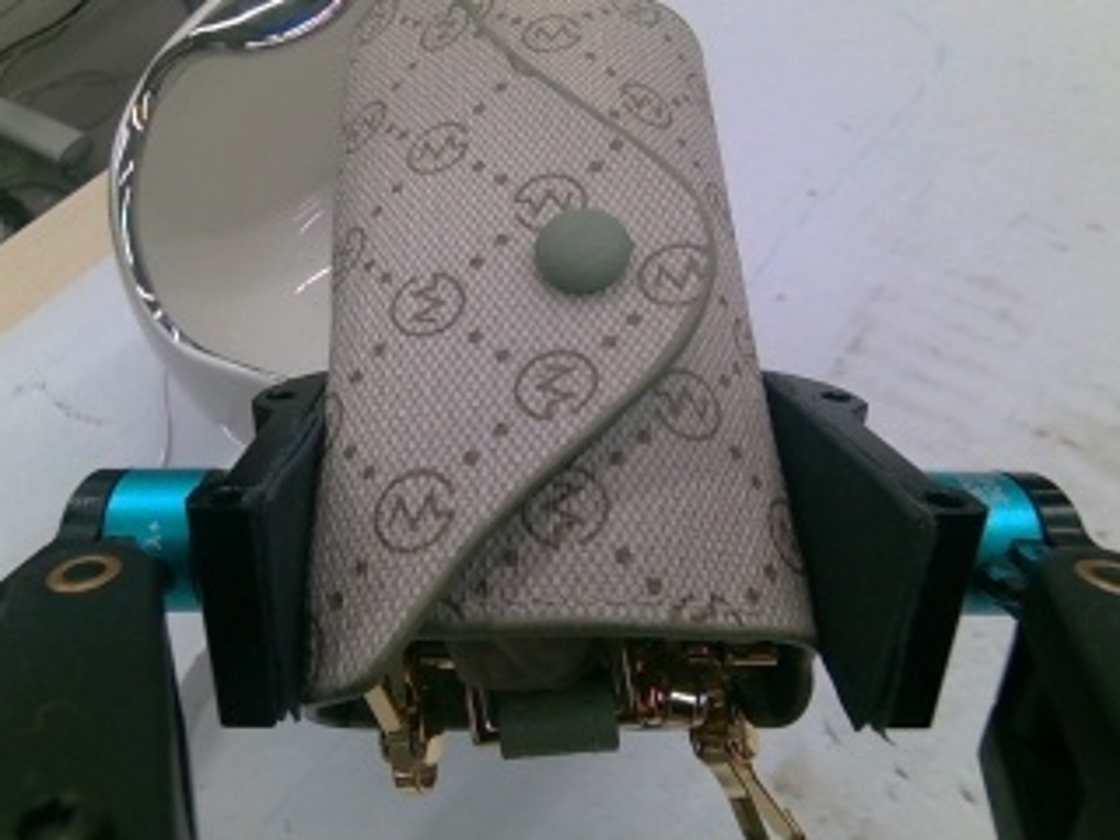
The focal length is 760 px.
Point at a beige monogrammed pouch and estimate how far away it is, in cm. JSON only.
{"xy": [551, 502], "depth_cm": 7.0}
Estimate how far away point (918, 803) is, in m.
0.171
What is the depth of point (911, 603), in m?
0.065
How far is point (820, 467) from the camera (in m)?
0.077
